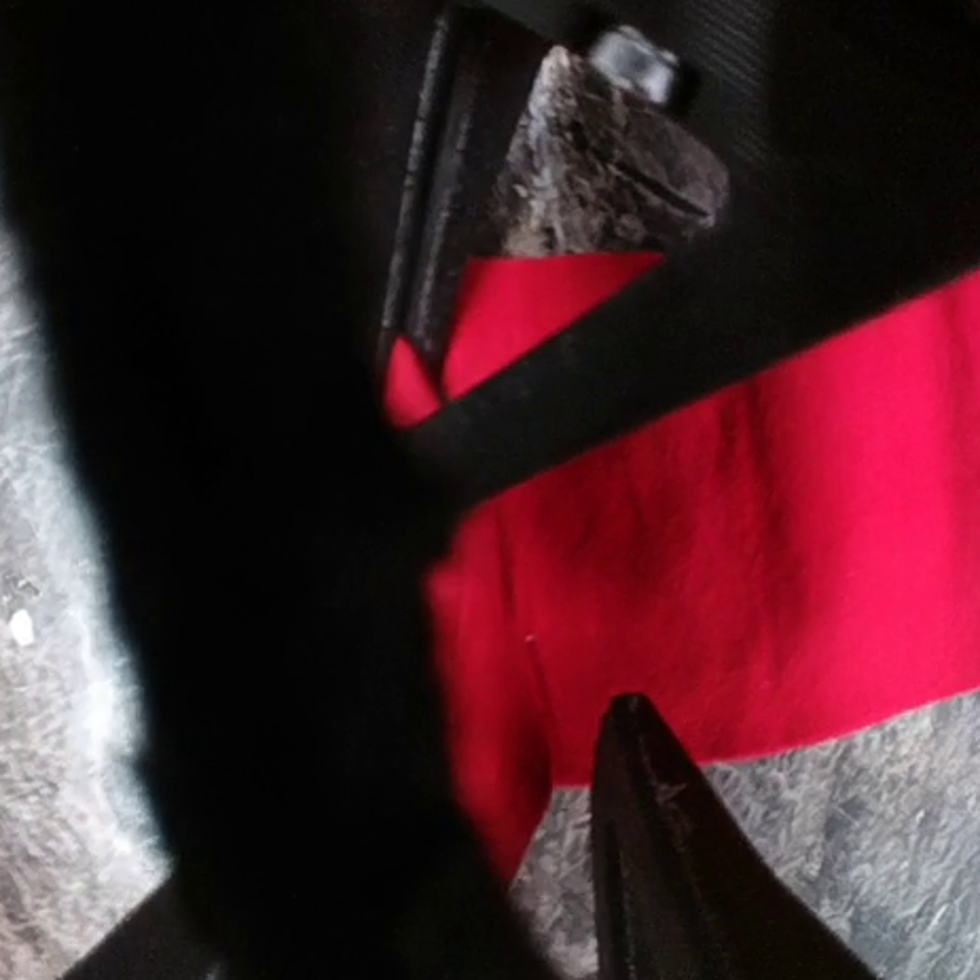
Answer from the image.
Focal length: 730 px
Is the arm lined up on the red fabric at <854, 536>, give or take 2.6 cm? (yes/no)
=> no
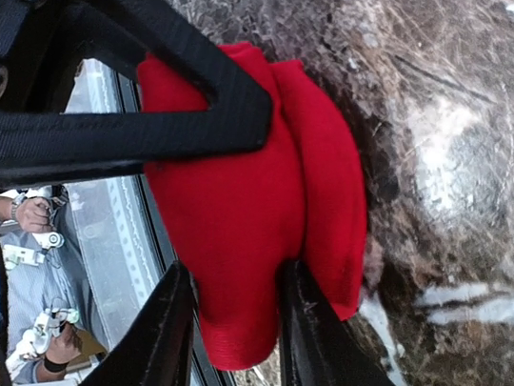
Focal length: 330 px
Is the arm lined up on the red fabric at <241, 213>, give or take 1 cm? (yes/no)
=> no
